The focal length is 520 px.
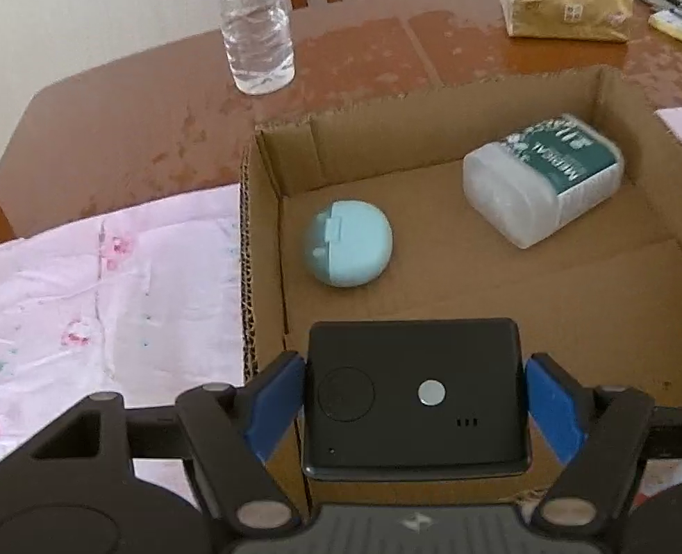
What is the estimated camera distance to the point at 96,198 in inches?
16.23

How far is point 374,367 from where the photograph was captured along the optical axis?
0.149 meters

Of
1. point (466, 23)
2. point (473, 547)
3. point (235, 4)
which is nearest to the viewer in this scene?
point (473, 547)

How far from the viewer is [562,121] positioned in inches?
11.67

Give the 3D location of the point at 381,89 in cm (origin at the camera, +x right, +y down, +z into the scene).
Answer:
(3.3, -16.6, 43.7)

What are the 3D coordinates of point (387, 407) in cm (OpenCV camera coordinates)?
(1.3, 3.7, 14.2)

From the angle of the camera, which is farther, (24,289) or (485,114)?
(24,289)

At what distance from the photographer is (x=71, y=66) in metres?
1.153

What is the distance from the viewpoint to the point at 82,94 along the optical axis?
531 millimetres

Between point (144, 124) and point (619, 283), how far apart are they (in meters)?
0.433

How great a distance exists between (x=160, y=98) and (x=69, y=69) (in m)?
0.930

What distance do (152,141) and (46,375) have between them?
9.31 inches

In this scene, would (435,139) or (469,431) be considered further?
(435,139)

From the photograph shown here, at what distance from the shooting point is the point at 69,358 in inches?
12.27

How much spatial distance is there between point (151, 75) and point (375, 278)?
0.396 m

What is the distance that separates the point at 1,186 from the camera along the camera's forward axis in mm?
456

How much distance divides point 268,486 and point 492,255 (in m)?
0.252

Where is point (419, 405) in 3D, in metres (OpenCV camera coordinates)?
(0.021, 0.036, 0.141)

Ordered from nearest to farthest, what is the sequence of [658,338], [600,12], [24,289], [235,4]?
[658,338] → [24,289] → [235,4] → [600,12]

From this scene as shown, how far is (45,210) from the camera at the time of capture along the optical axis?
41.5cm

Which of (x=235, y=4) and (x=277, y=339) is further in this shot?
(x=235, y=4)

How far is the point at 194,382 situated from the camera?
29.1 centimetres

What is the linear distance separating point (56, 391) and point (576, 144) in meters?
0.364
